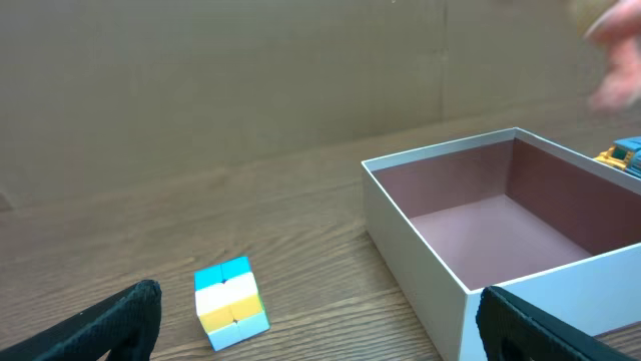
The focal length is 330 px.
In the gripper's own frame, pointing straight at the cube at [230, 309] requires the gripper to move down.
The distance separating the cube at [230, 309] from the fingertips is 192 millimeters.
